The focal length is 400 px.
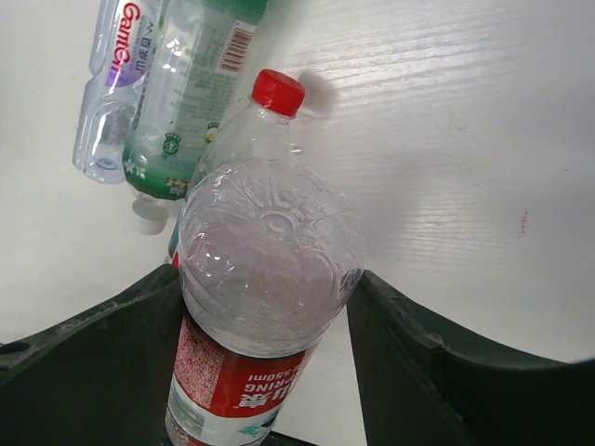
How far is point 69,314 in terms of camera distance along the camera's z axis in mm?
484

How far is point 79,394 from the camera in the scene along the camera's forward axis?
0.07m

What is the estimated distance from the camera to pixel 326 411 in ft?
1.14

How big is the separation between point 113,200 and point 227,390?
0.30 metres

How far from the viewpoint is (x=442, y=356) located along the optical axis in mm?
69

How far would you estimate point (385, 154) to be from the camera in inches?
10.44

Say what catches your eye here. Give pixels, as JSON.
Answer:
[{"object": "clear bottle", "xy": [271, 251]}]

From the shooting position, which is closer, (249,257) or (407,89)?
(249,257)

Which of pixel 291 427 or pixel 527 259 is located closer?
pixel 527 259

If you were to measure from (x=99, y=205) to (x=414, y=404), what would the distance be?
399 mm

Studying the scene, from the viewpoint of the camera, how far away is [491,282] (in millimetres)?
260

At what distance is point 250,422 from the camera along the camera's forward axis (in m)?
0.16

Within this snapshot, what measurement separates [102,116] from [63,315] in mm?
317

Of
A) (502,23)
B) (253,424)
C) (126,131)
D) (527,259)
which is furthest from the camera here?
(126,131)

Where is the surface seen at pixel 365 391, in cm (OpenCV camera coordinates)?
(2.0, 5.0, 12.0)

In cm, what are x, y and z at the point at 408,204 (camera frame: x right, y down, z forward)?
(7.2, -1.2, 26.8)

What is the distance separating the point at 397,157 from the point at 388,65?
0.06 m

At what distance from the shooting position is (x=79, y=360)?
6.6 centimetres
